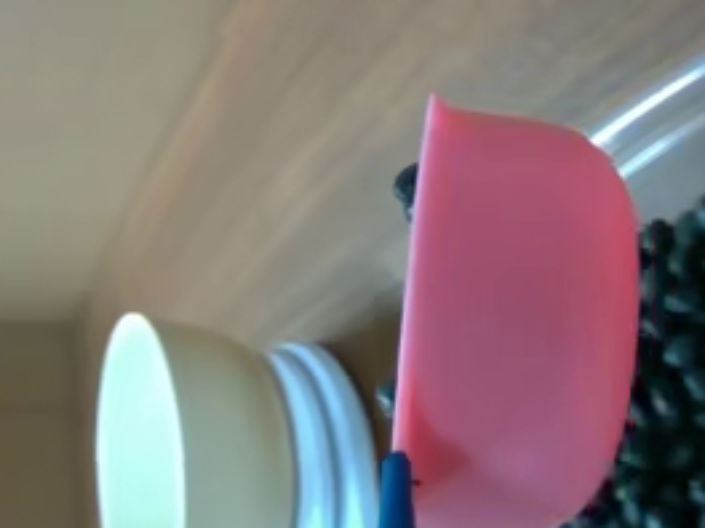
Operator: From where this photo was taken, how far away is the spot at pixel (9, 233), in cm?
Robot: Around 91.3 cm
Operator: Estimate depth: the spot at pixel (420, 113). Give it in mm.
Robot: Around 402 mm
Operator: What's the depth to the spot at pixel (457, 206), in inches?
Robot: Around 5.4 in
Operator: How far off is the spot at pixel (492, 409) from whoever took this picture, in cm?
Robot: Around 13.1 cm
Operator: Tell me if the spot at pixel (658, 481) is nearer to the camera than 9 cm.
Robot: No
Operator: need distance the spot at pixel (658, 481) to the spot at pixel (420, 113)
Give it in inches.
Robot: Around 9.5 in
